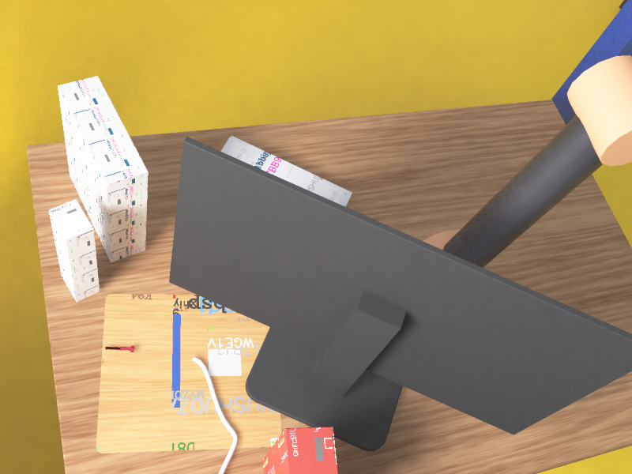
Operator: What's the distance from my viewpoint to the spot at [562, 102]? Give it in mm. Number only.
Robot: 1792
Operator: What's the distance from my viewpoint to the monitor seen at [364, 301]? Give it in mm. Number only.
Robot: 803
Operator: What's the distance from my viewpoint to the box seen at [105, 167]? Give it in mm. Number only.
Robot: 888
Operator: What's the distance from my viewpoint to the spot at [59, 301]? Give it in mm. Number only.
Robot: 1012
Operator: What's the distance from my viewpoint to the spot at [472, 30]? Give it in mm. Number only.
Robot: 2456
